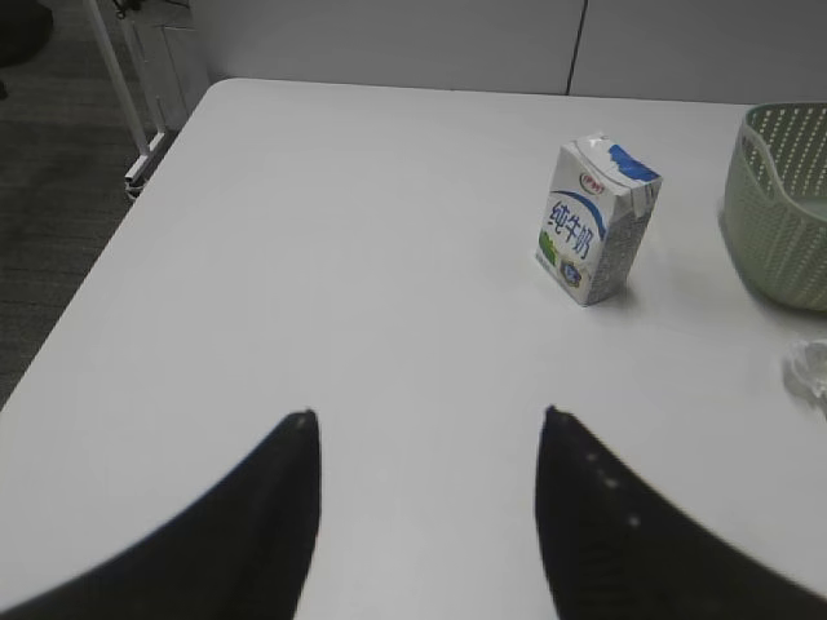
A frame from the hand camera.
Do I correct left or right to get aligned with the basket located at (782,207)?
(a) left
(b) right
(b) right
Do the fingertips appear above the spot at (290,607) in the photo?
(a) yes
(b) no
(a) yes
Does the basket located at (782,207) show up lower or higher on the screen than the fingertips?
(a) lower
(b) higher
(b) higher
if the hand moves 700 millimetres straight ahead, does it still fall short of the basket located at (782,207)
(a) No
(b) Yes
(a) No
